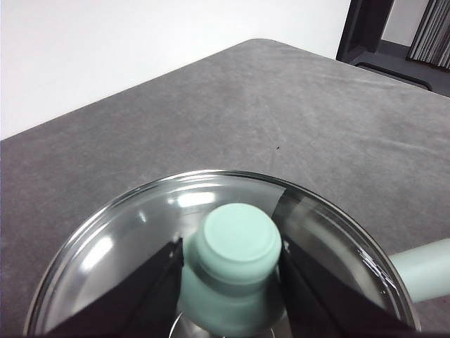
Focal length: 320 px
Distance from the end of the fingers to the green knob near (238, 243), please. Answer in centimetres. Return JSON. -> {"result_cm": 1.6}
